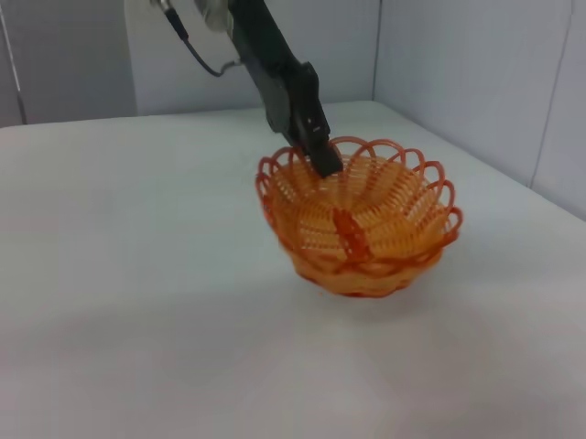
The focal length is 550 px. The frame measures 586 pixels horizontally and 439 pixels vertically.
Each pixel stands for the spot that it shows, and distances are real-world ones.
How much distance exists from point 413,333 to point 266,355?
105 millimetres

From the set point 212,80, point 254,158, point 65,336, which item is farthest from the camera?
point 212,80

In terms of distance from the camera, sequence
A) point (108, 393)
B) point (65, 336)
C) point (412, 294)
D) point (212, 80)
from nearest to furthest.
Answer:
point (108, 393) → point (65, 336) → point (412, 294) → point (212, 80)

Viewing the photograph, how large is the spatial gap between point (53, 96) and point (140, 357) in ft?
2.520

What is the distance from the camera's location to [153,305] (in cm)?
41.8

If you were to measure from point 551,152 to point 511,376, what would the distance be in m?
0.321

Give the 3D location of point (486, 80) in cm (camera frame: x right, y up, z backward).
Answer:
(22.5, 16.9, -67.1)

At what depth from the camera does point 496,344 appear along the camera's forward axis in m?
0.385

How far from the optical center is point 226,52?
836mm

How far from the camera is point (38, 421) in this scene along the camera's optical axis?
1.045 ft

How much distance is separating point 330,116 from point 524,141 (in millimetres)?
315

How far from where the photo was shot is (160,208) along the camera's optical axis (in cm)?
56.5

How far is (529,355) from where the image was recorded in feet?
1.232

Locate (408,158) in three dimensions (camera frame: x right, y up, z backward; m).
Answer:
(0.139, 0.079, -0.701)

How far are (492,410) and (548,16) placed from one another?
1.384 feet

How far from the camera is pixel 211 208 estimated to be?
1.854ft

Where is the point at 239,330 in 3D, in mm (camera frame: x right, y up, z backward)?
(-42, -78, -392)

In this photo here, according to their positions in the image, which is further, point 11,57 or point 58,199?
point 11,57

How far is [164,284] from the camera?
0.442 meters

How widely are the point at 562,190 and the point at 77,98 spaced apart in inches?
31.90

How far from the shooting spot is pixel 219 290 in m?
0.436

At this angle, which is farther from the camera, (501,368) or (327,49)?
(327,49)

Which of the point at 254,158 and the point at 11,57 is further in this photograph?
the point at 11,57
